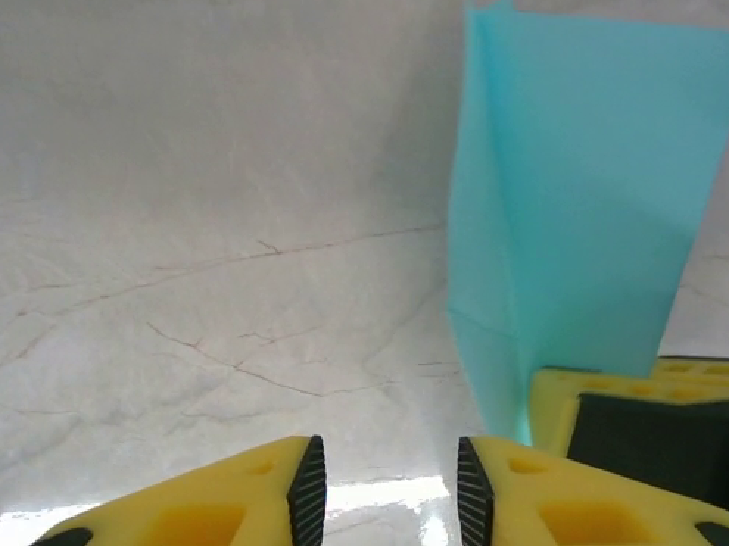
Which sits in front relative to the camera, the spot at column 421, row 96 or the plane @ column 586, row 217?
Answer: The plane @ column 586, row 217.
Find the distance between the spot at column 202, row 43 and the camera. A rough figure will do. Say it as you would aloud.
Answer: Eighteen centimetres.
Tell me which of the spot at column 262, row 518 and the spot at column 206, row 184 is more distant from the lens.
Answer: The spot at column 206, row 184.
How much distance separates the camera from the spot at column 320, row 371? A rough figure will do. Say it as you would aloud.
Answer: Twenty centimetres.
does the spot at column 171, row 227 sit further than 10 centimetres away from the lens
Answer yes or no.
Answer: Yes.
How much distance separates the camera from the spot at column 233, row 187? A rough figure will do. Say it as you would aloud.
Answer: Eighteen centimetres.
